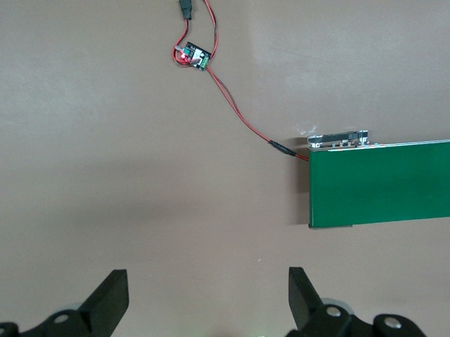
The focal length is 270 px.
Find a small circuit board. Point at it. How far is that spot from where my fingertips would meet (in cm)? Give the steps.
Where the fingertips would meet: at (210, 274), depth ≈ 16.4 cm
Small circuit board: at (194, 54), depth ≈ 50.3 cm
Forward = object depth − fingertip depth = 50.3 − 16.4 = 33.9 cm
Right of the fingertips ≈ -5.1 cm
Down from the fingertips ≈ -28.0 cm
Distance = √(forward² + right² + down²) = √(33.9² + (-5.1)² + (-28.0)²) = 44.3 cm
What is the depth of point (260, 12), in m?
0.499
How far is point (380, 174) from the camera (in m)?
0.497
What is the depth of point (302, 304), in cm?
12.2
